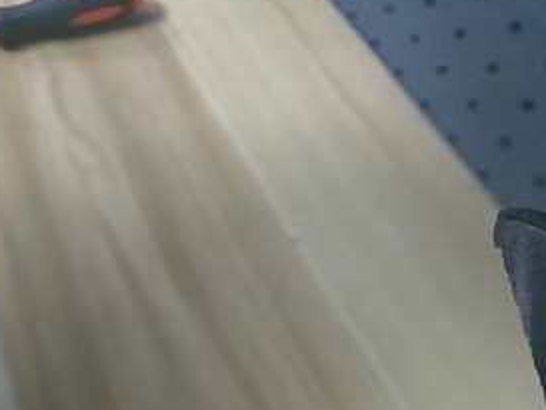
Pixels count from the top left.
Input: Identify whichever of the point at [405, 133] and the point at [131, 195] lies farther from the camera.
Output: point at [405, 133]
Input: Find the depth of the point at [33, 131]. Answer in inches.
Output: 15.4
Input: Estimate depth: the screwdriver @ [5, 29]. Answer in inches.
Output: 16.3
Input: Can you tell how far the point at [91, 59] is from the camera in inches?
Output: 16.9
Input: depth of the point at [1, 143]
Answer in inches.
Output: 15.1
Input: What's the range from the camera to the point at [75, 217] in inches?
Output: 14.4
